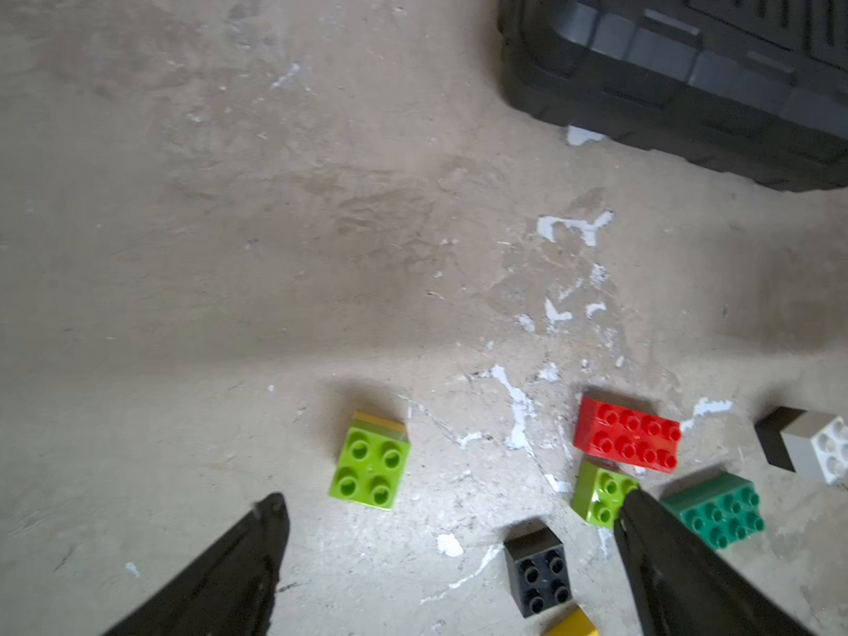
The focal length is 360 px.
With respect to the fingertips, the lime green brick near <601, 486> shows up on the right side of the frame.
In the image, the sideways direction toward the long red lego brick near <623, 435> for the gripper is right.
